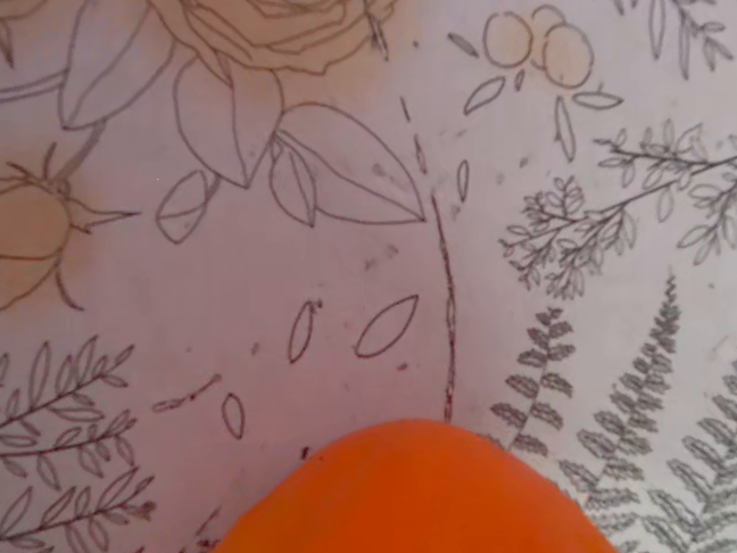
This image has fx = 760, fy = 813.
At what distance from the camera does the point at (429, 279) appear? (Unit: cm)
=> 12.0
How far back from the lens is the point at (101, 95)? (Unit: cm)
=> 10.8
What's the distance from my viewpoint to the point at (432, 204)? (Unit: cm)
=> 11.9
Let me know the depth of the point at (331, 211). (Unit: cm)
=> 11.6
